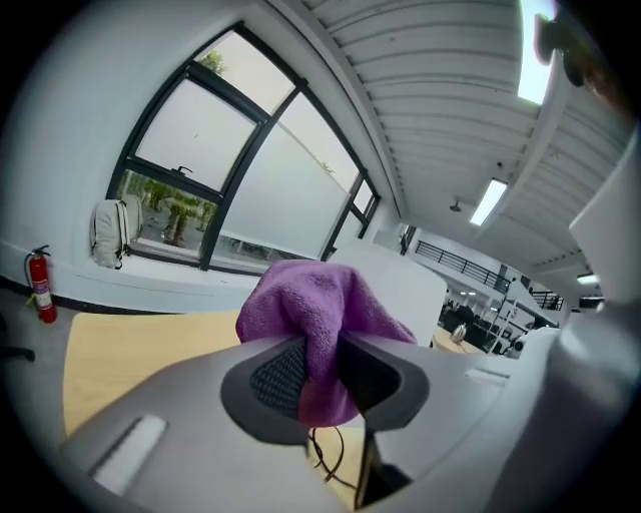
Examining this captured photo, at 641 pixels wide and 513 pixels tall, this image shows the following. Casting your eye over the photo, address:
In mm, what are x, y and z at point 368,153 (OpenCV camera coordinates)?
(718, -1514, 1965)

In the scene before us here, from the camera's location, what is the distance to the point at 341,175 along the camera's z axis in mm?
2126

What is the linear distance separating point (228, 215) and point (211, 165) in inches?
18.58

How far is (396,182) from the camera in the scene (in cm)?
258.8

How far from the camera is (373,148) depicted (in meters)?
1.868

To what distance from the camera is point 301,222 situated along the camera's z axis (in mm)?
1979

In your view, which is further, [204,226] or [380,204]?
[380,204]

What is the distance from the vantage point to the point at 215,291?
112.9 cm

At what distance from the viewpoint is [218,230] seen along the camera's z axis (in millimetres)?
1189

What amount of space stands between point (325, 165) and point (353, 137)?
588mm

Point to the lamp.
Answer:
[489, 202]

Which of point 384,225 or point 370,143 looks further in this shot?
point 384,225

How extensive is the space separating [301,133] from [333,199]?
1034 mm

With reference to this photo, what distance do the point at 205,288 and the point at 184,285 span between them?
0.572 feet

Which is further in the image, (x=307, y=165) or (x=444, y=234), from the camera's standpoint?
(x=444, y=234)

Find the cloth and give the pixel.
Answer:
[318,306]

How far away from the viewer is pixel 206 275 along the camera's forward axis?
1171 millimetres

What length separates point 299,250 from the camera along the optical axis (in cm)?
216.8

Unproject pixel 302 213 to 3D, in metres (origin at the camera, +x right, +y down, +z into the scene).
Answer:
(-0.222, -0.533, 1.923)
